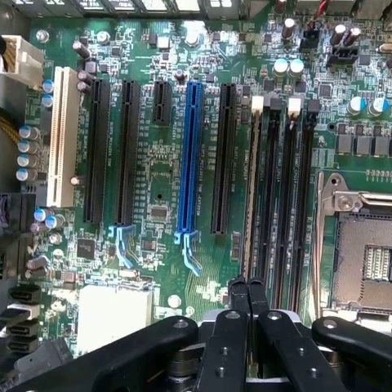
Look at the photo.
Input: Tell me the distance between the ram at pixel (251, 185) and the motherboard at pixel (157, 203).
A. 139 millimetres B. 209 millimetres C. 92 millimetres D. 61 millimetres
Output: D
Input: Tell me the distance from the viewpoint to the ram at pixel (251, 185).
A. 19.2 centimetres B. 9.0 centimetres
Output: A
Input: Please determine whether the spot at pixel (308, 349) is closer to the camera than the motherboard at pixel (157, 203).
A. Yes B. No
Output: A
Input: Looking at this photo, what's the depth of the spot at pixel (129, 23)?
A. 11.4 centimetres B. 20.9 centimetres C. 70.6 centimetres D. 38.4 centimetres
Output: B
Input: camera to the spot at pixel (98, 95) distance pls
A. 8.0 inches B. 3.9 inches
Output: A
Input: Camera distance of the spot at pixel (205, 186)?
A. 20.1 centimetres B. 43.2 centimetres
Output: A
